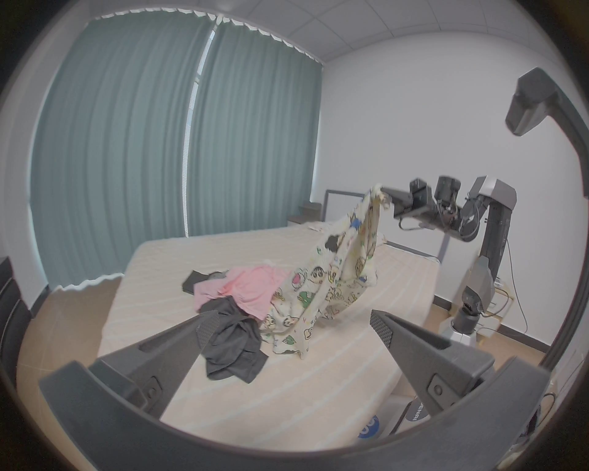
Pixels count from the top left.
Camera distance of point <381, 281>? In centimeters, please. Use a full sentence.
The distance between the lens and point <381, 281> is 77.1 centimeters.
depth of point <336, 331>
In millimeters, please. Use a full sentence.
Point <336, 331> appears at a camera distance of 460 millimeters.
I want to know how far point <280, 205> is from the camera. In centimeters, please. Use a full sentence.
Along the camera's viewing axis, point <280, 205> is 198.4 centimeters out.
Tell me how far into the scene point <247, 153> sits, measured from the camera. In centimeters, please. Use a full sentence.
Point <247, 153> sits 151.5 centimeters from the camera.
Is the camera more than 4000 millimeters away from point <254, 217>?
No
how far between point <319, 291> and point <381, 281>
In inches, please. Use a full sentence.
Between point <319, 291> and point <381, 281>, the distance is 24.2 inches.
